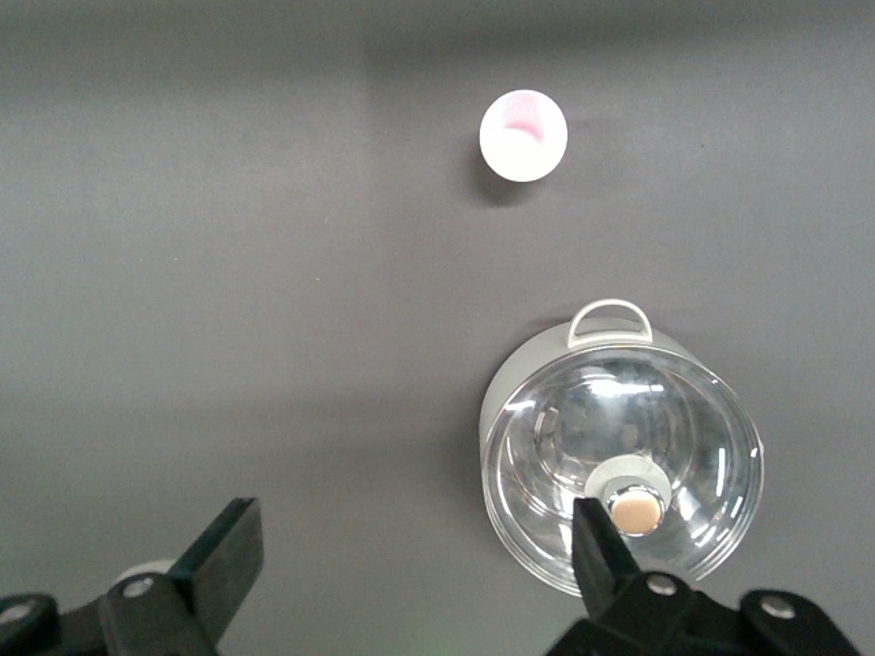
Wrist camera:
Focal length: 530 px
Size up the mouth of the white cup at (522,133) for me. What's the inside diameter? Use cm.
7 cm
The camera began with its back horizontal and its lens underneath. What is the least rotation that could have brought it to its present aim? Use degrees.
11 deg
